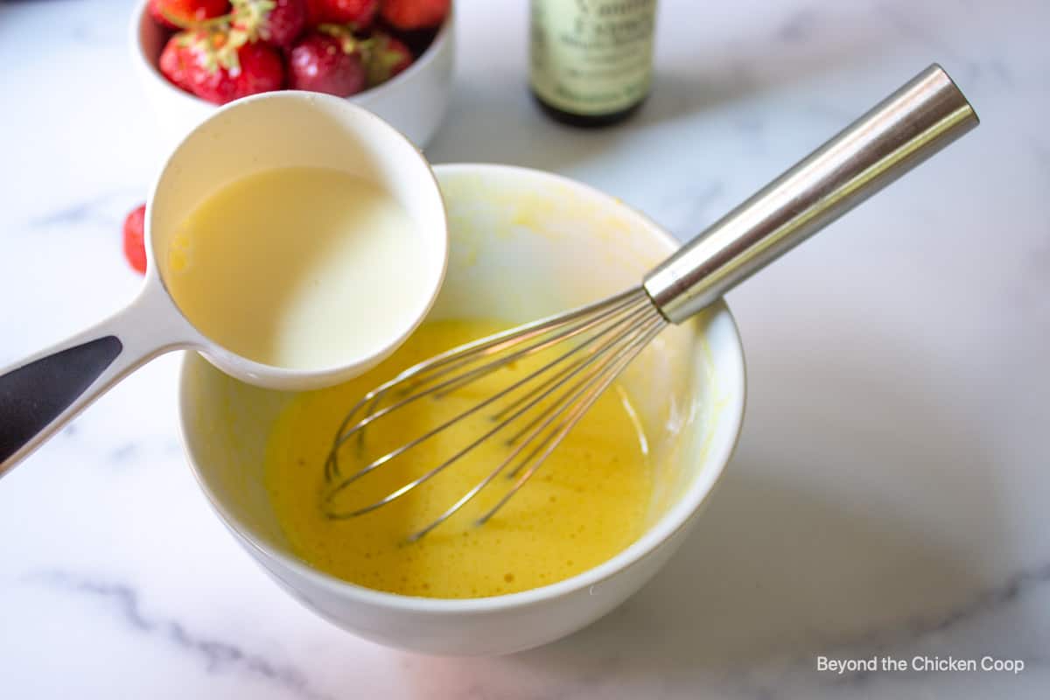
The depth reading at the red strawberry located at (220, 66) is 48.8 centimeters.
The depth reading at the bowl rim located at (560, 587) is 35.8 centimeters.
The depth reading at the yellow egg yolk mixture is 42.6 centimeters.
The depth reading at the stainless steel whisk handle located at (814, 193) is 38.5 centimeters.
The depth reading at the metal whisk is 42.1 centimeters.
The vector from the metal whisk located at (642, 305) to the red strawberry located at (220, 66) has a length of 16.5 centimeters.
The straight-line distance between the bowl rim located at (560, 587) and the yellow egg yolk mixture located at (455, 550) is 7.4 centimeters.
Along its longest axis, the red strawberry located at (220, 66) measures 4.0 centimeters.
